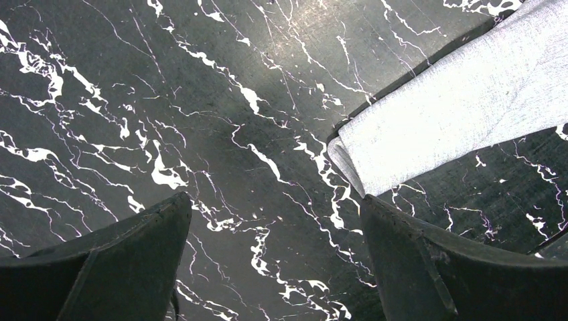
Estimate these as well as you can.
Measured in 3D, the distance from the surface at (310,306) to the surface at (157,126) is 28.0 centimeters.
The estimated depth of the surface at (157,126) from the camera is 29.7 centimeters.
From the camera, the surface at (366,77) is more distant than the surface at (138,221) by 17.6 centimeters.
